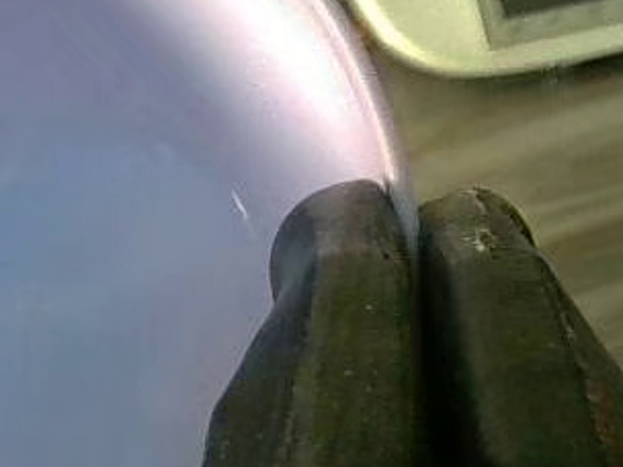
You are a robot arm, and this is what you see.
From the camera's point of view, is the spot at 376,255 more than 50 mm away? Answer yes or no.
Yes
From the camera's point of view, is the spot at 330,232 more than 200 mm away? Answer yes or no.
No
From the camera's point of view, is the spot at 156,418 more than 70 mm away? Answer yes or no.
Yes
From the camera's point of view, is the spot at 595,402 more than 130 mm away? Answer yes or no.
No
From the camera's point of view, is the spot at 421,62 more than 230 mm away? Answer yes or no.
Yes
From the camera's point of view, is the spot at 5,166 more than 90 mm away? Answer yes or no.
Yes
